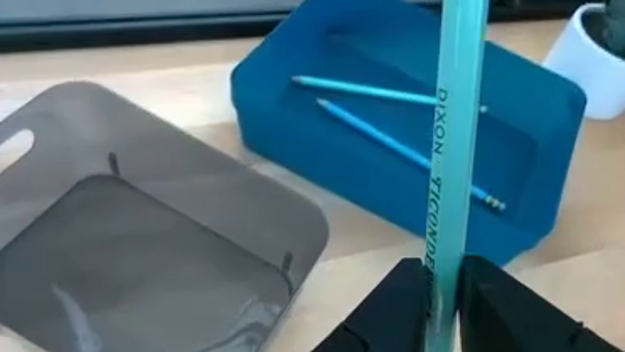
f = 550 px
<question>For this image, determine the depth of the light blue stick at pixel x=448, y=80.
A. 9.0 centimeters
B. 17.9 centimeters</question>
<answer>A. 9.0 centimeters</answer>
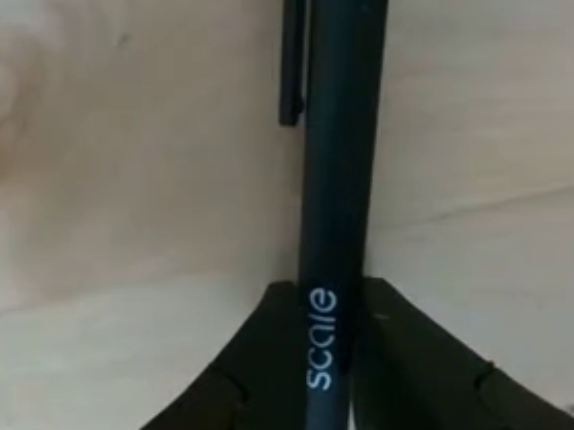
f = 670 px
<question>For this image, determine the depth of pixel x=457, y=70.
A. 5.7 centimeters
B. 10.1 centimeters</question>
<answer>B. 10.1 centimeters</answer>
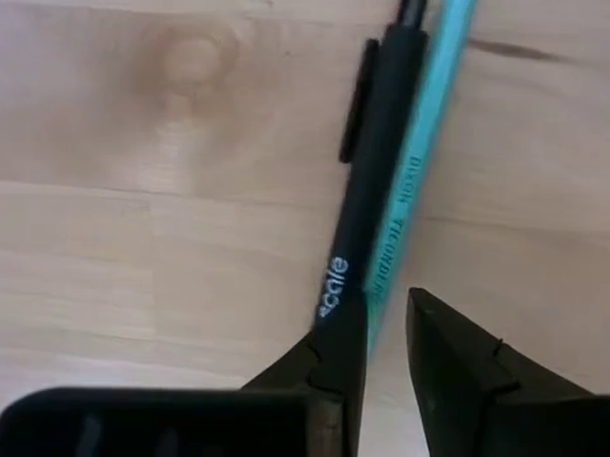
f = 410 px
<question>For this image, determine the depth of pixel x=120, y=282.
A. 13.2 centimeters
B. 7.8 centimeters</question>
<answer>A. 13.2 centimeters</answer>
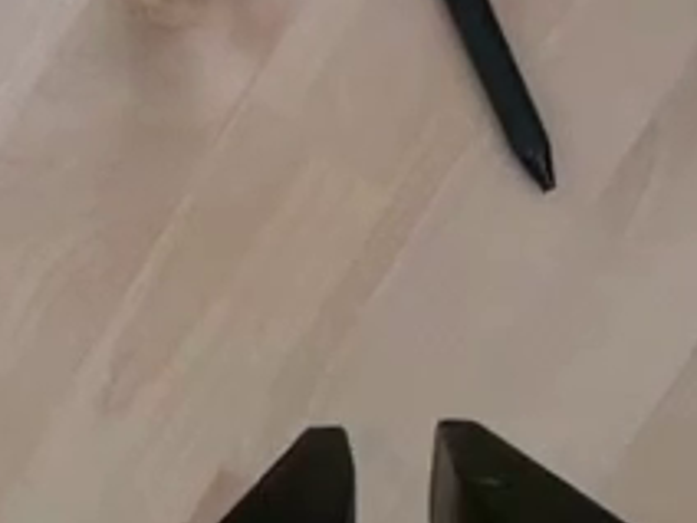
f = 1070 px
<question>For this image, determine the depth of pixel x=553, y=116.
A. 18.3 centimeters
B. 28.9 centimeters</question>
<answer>B. 28.9 centimeters</answer>
